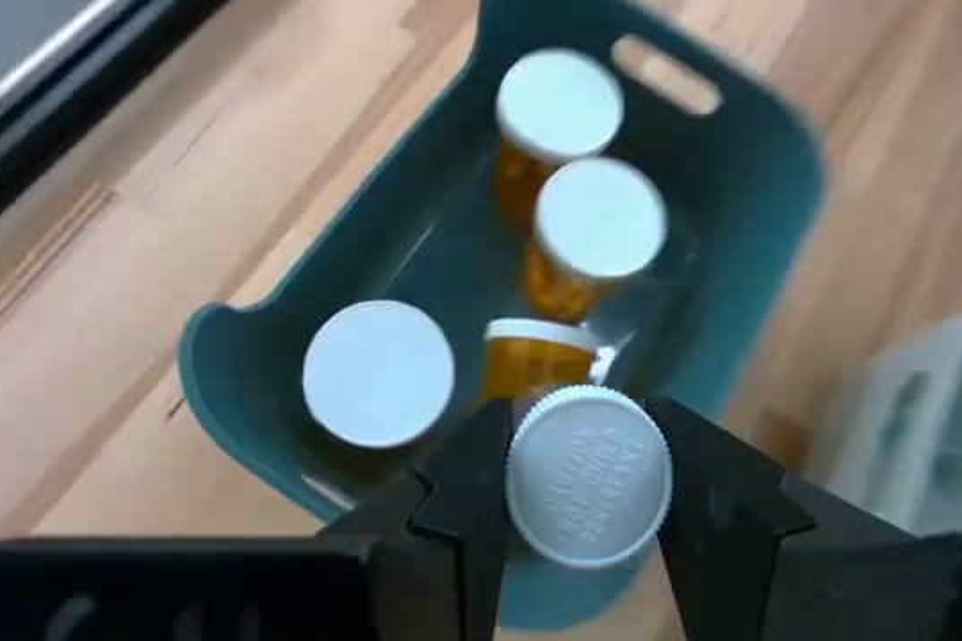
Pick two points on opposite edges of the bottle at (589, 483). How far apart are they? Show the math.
True span ≈ 2.7 cm
Edge pixels: (589, 385), (589, 568)
Apparent span = 568 − 385 = 183 px
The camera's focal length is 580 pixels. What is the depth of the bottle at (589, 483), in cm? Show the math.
Distance from the camera = focal length × true span / apparent span = 580 × 2.7 / 183 = 8.6 cm
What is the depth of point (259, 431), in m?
0.179
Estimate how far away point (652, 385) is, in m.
0.243
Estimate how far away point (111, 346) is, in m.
0.226
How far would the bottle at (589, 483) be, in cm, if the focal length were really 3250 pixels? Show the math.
Distance from the camera = focal length × true span / apparent span = 3250 × 2.7 / 183 = 48.0 cm
